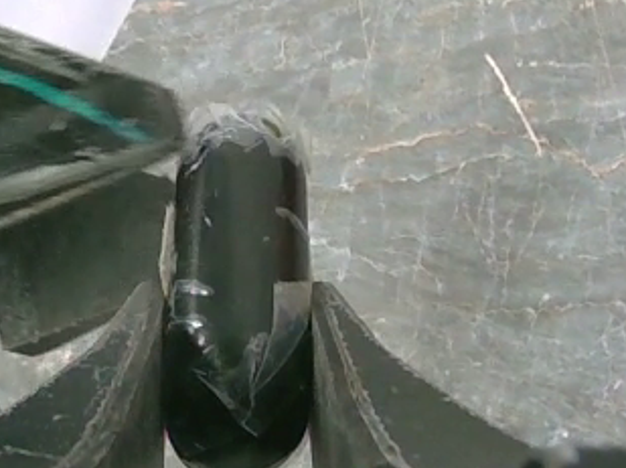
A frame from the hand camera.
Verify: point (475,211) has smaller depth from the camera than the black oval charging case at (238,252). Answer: no
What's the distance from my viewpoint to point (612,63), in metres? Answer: 0.369 metres
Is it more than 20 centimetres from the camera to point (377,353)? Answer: no
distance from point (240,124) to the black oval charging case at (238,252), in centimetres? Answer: 2.8 centimetres
